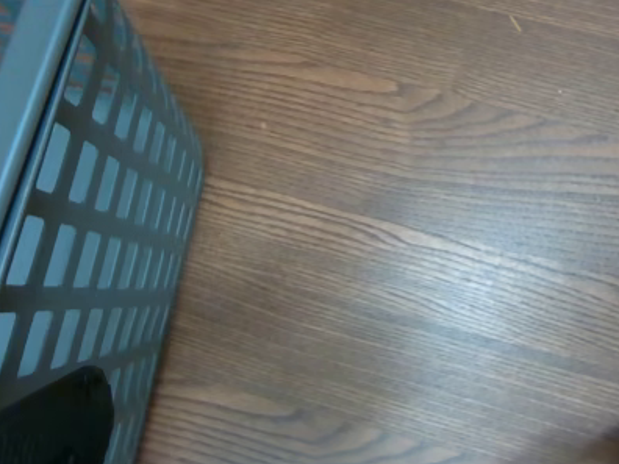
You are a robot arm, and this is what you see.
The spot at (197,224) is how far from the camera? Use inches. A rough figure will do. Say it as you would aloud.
seventeen inches
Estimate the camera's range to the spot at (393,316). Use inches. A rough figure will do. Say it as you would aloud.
sixteen inches
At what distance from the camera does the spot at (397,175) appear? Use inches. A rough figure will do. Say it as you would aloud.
seventeen inches
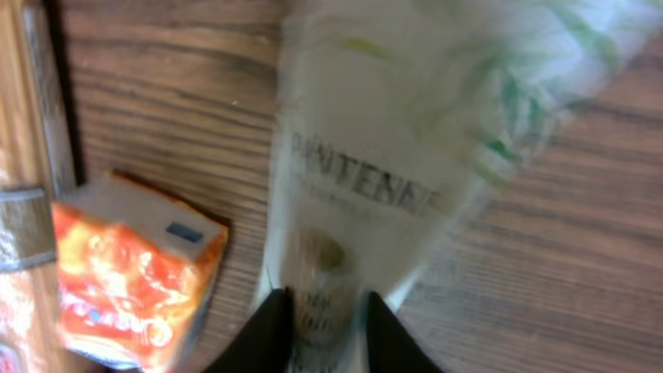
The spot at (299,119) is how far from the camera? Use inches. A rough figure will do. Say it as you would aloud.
four inches
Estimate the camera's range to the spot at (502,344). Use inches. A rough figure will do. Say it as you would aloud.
five inches
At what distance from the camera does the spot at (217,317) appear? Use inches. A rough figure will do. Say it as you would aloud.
six inches
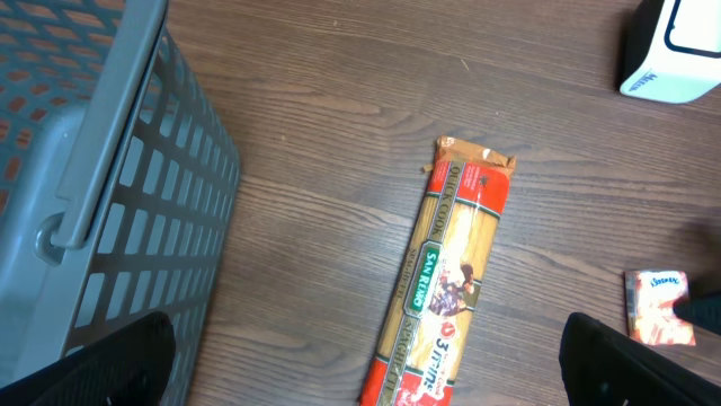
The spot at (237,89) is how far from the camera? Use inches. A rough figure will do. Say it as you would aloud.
eighteen inches
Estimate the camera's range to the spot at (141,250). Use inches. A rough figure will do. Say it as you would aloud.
nine inches
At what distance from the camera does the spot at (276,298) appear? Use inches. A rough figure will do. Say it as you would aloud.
sixteen inches
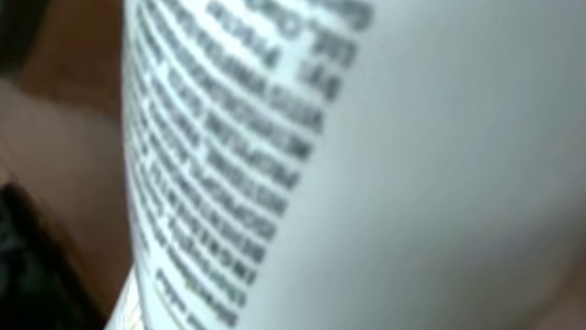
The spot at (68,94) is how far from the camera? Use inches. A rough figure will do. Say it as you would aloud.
twenty-two inches
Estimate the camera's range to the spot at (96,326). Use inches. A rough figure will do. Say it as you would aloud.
nineteen inches
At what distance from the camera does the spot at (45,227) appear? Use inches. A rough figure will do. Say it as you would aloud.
twenty-two inches
